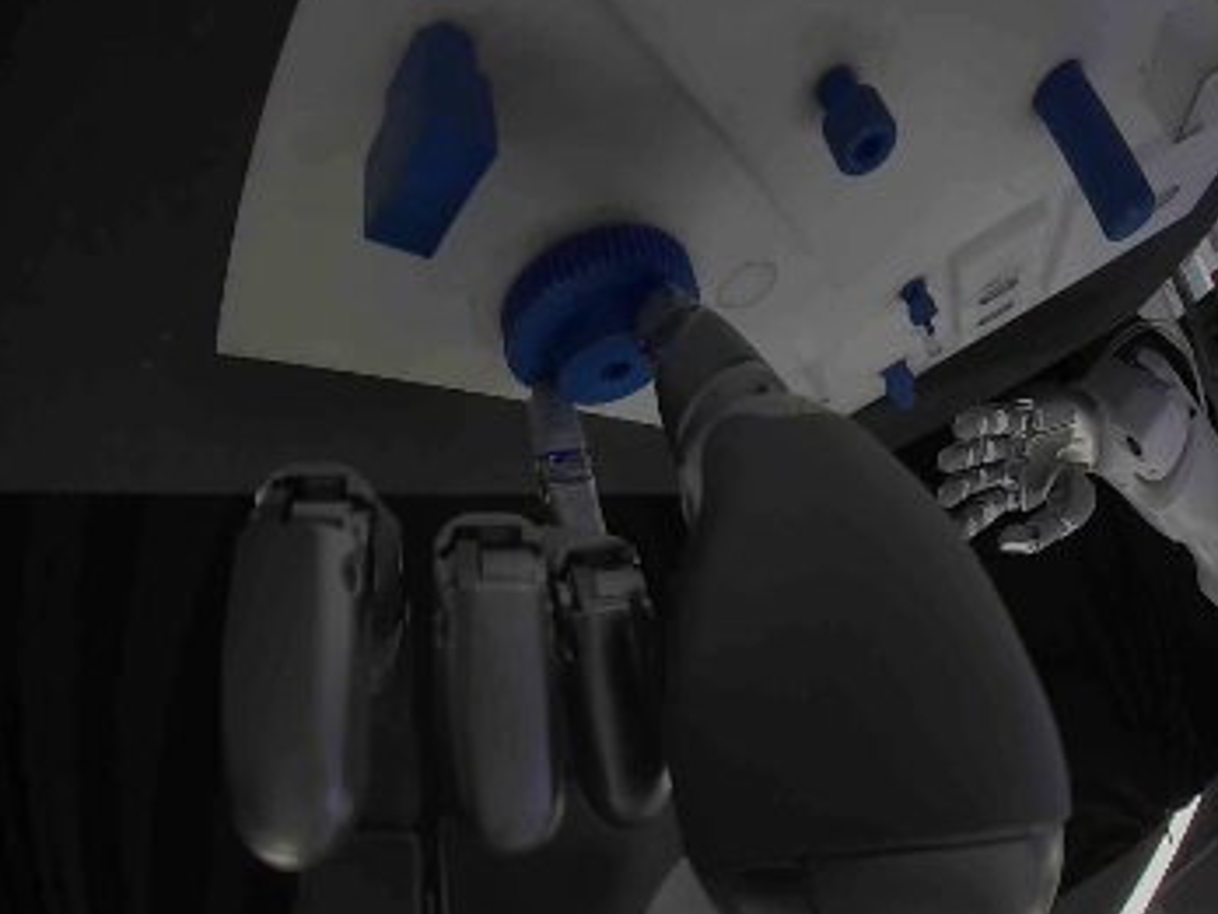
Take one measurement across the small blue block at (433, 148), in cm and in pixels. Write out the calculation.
Real span ≈ 3.0 cm
Endpoints: (399, 251), (470, 38)
Span in the image = √((470 - 399)² + (251 - 38)²) = 225 px
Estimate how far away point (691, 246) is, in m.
0.133
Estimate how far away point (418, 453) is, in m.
0.192
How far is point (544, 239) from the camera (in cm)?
11.2
